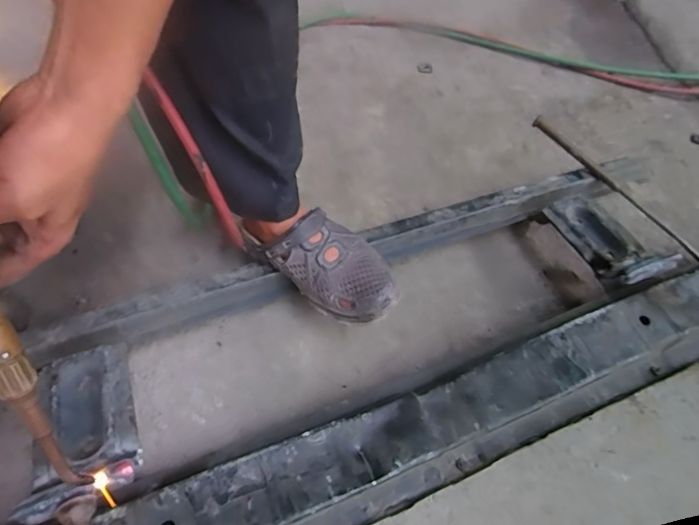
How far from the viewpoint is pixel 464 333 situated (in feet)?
2.19

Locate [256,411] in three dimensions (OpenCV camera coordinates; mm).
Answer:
(-115, 185, 579)

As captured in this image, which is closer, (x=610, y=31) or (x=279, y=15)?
(x=279, y=15)

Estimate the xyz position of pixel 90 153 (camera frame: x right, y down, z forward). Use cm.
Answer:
(-15.2, -6.4, 27.7)

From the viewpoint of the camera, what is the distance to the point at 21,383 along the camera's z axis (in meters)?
0.32

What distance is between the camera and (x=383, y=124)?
3.095 feet

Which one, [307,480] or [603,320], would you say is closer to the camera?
[307,480]

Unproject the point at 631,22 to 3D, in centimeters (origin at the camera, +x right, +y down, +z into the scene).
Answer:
(77.4, -65.8, 124.4)

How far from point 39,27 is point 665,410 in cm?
146.3

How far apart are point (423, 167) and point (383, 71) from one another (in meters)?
0.30

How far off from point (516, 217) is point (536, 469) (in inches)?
14.62

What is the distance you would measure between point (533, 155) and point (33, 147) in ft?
2.76

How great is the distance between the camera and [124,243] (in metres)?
0.73

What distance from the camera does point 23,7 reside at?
3.574 feet

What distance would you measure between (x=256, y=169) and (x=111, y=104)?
0.26m

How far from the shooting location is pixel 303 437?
0.45 metres

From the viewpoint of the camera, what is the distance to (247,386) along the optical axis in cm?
60.0

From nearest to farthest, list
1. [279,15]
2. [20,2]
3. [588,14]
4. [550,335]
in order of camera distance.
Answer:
[279,15] < [550,335] < [20,2] < [588,14]

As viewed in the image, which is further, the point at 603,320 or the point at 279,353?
the point at 279,353

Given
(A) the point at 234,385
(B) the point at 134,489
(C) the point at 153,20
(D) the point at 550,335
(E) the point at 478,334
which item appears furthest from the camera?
(E) the point at 478,334

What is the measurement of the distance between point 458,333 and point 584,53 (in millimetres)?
893

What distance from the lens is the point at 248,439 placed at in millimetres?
557

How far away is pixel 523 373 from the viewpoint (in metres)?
0.50
